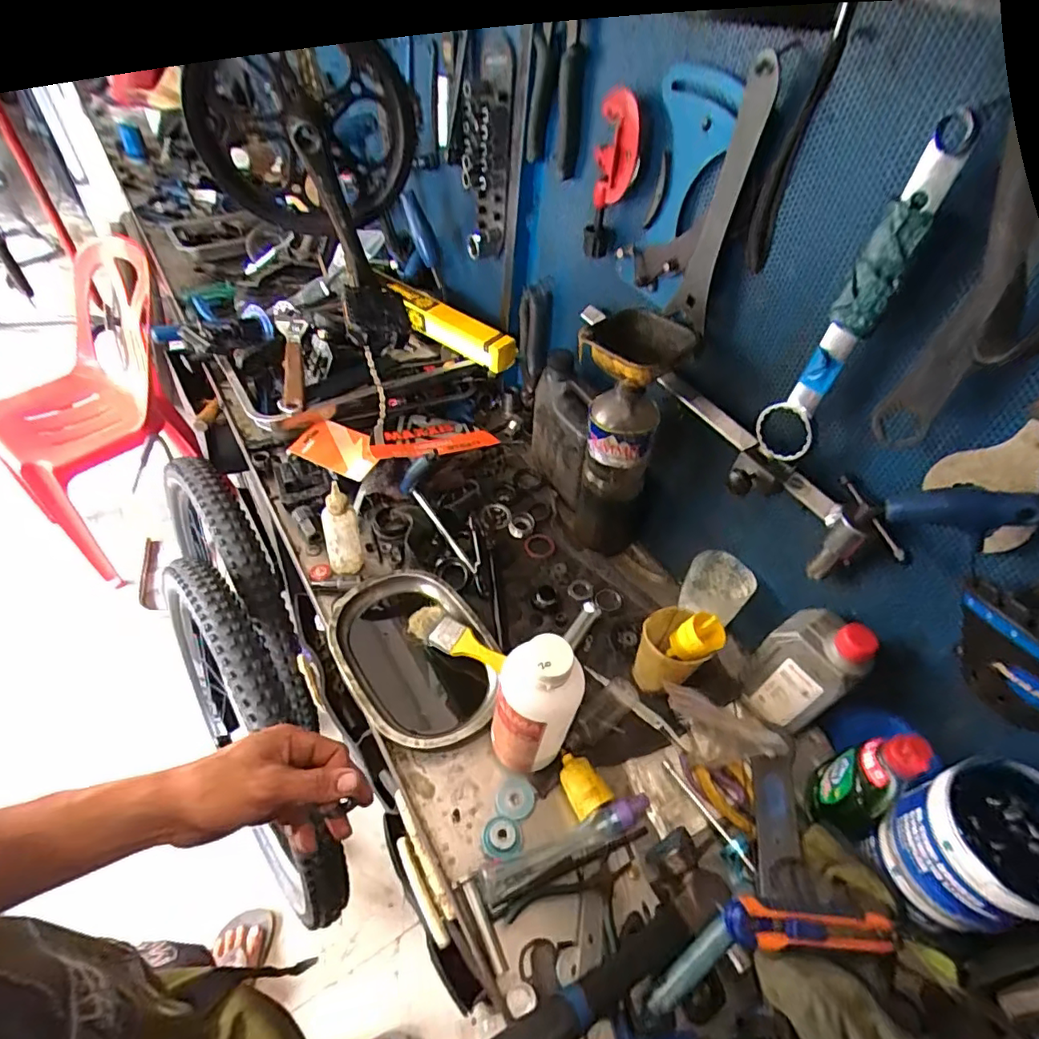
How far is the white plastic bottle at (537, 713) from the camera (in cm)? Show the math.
Opposite edges: (563, 637), (505, 768)
True size across the line of sight ≈ 13.1 cm
Size in the image = √((563 − 505)² + (768 − 637)²) = 143 px
Focal length ≈ 560 px
Distance = focal length × true size ÷ size in the image = 560 × 13.1 ÷ 143 = 51.3 cm
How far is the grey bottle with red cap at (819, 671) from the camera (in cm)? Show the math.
Opposite edges: (758, 719), (856, 621)
True size across the line of sight ≈ 14.0 cm
Size in the image = √((856 − 758)² + (719 − 621)²) = 139 px
Distance = focal length × true size ÷ size in the image = 560 × 14.0 ÷ 139 = 56.4 cm
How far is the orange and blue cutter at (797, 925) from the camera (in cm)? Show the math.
Opposite edges: (720, 915), (896, 940)
True size across the line of sight ≈ 14.1 cm
Size in the image = √((896 − 720)² + (940 − 915)²) = 178 px
Distance = focal length × true size ÷ size in the image = 560 × 14.1 ÷ 178 = 44.4 cm
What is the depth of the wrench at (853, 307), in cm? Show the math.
Opposite edges: (964, 108), (769, 457)
True size across the line of sight ≈ 30.6 cm
Size in the image = √((964 − 769)² + (457 − 108)²) = 400 px
Distance = focal length × true size ÷ size in the image = 560 × 30.6 ÷ 400 = 42.8 cm
